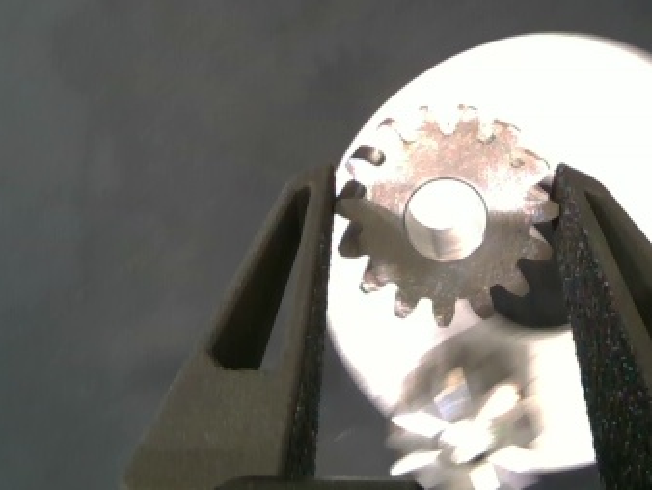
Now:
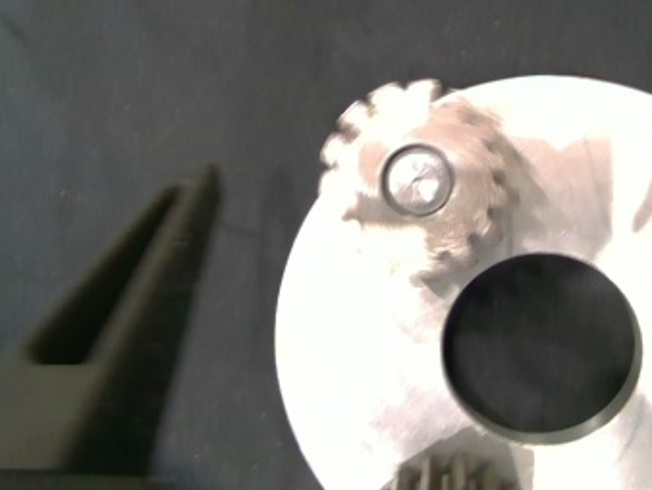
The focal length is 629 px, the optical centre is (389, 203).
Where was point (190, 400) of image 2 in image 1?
hidden
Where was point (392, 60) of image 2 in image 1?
[421, 26]
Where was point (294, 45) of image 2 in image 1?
[341, 11]
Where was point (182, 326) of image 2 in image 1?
on the gripper
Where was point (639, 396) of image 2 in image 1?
hidden
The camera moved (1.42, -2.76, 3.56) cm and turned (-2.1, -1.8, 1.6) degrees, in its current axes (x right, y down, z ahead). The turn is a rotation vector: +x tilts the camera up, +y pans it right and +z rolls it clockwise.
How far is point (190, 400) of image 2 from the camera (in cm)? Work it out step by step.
In image 1: hidden, so can't triangulate
Depth ≈ 17.6 cm
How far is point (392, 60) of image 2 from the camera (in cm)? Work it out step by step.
In image 1: (421, 26)
Lens distortion: small
With the camera's turn undone = (421, 26) rotated by (2.1, 1.8, -1.6) degrees = (436, -1)
Parallax in y = -1 - 60 = -61 px
Pixels from centre = -1 - 203 = -204 px
Depth = (focal length * move down - pixels from centre * move ahead) / parallax = (629 * (-2.76) - (-204) * 3.56) / (-61) = (-1736.04 - (-726.24)) / (-61) = -1009.8 / (-61) = 16.6 cm
